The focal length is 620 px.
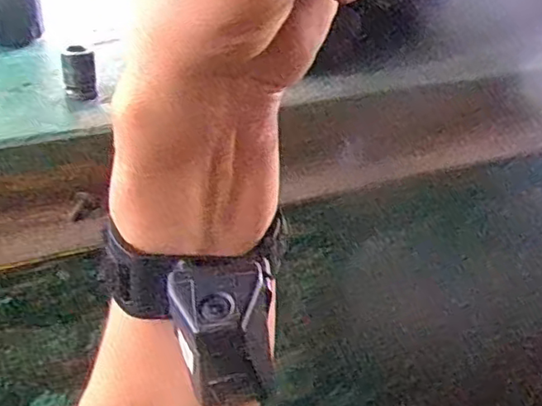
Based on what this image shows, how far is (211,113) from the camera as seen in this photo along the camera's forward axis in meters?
0.208

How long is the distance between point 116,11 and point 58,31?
105 mm

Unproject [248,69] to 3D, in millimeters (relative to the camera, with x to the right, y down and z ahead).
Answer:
(-7, -42, 197)

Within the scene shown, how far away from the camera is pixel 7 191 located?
1.480ft

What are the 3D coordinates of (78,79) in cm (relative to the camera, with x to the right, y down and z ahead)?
(-15.3, -9.7, 49.4)

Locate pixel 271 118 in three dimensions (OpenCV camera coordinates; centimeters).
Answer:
(0.0, -3.0, 22.3)

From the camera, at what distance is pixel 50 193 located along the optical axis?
18.22 inches

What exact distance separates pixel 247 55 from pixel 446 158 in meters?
0.428

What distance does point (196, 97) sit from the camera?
0.199 meters

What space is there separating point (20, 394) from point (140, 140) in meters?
0.357

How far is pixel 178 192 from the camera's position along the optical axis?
9.12 inches

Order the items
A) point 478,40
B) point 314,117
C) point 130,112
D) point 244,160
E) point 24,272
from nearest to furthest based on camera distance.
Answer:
point 130,112 < point 244,160 < point 24,272 < point 314,117 < point 478,40

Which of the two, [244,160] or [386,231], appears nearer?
[244,160]

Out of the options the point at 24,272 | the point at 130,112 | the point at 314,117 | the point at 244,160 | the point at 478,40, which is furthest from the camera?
the point at 478,40

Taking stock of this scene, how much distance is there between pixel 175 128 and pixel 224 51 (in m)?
0.037

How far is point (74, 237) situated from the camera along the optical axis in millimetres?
454

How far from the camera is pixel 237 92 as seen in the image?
0.203m

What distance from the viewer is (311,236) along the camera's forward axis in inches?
21.72

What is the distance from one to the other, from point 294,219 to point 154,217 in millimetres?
301

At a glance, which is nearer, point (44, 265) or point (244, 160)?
point (244, 160)

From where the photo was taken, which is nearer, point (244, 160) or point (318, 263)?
point (244, 160)

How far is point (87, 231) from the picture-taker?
46.3cm

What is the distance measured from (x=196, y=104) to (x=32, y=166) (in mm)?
293
